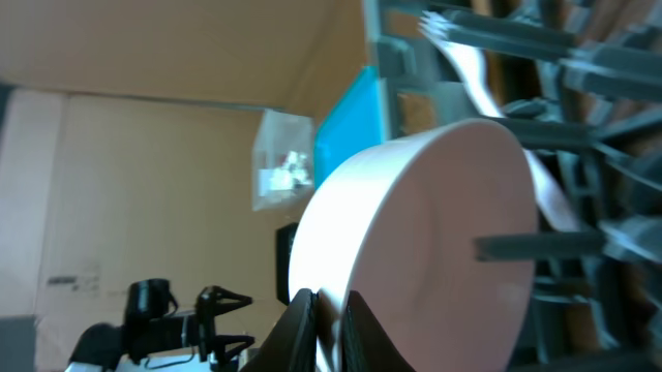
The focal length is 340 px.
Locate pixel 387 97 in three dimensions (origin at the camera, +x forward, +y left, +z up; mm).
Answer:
(202, -36, 53)

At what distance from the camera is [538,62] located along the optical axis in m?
0.206

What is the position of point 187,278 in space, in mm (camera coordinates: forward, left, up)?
(1073, 450, -301)

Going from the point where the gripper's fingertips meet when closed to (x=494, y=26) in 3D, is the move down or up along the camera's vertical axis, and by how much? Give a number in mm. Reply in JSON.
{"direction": "up", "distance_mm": 111}

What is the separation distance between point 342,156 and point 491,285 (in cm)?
42.0

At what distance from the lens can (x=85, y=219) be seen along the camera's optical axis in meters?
1.014

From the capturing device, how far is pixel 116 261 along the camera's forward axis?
3.376 feet

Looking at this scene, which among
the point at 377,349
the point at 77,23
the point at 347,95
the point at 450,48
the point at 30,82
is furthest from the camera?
the point at 30,82

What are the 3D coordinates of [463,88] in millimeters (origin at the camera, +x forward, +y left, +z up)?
(214, -87, 62)

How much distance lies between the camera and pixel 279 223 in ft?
3.540

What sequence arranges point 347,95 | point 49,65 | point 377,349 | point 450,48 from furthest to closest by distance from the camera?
point 49,65 → point 347,95 → point 450,48 → point 377,349

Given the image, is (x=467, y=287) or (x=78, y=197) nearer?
(x=467, y=287)

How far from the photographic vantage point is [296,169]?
2.369 ft

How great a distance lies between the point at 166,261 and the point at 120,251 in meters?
0.137

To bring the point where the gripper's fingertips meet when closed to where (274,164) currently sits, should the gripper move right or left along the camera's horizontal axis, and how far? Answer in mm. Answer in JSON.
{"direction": "left", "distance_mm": 112}

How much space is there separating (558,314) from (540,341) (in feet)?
0.061

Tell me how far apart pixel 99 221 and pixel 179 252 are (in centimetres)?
25.3

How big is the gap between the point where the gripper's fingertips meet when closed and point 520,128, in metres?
0.127

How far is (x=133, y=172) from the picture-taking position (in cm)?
104.7

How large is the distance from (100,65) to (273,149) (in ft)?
1.777

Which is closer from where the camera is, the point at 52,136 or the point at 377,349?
the point at 377,349

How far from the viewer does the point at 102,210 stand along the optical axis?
3.362 feet

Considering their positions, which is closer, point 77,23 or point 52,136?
point 77,23

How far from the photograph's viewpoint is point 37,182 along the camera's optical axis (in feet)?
3.254

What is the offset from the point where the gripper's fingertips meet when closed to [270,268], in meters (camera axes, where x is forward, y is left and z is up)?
(1.034, 0.193, -0.246)

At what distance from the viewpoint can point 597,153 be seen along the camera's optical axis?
0.567 feet

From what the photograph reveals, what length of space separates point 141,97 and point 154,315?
72.5cm
